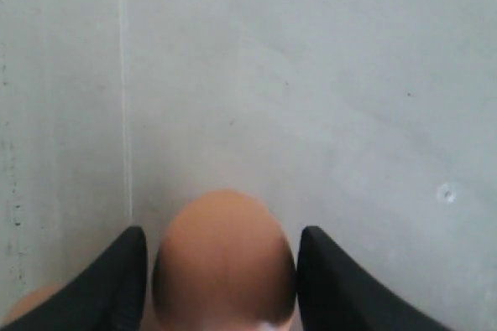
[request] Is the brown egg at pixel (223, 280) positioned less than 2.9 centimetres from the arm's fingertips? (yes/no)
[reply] Yes.
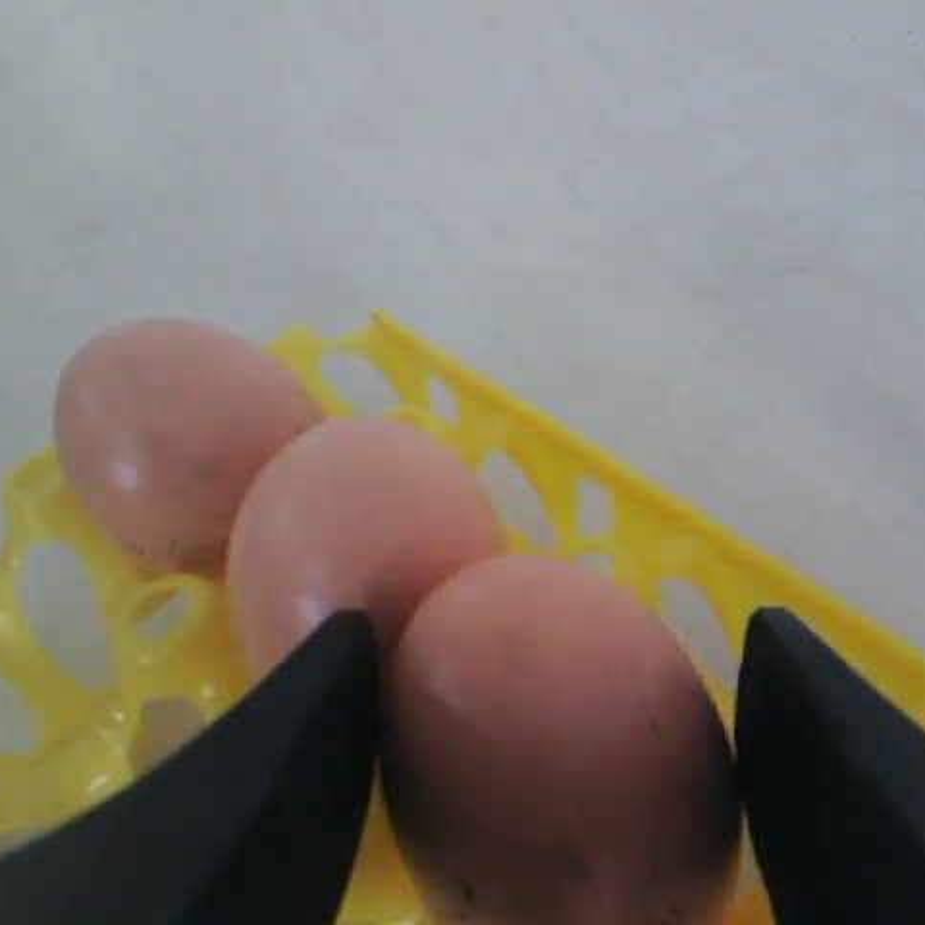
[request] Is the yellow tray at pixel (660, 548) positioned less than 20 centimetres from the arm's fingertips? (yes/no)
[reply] Yes.
